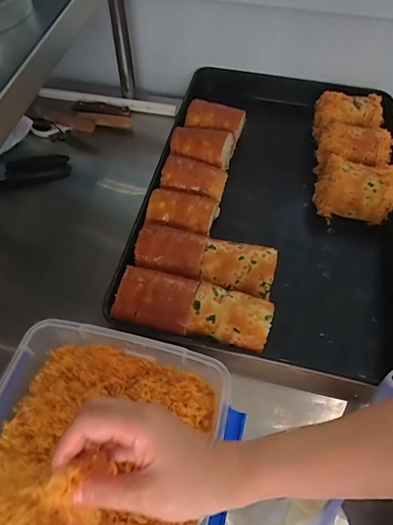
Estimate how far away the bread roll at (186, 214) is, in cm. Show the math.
Opposite edges: (148, 202), (216, 218)
Real size ≈ 10.8 cm
Size in the image = √((216 - 148)² + (218 - 202)²) = 70 px
Focal length ≈ 390 px
Depth = focal length × real size / size in the image = 390 × 10.8 / 70 = 60.2 cm
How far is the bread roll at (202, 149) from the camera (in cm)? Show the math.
Opposite edges: (172, 135), (232, 153)
Real size ≈ 11.1 cm
Size in the image = √((232 - 172)² + (153 - 135)²) = 63 px
Depth = focal length × real size / size in the image = 390 × 11.1 / 63 = 68.7 cm
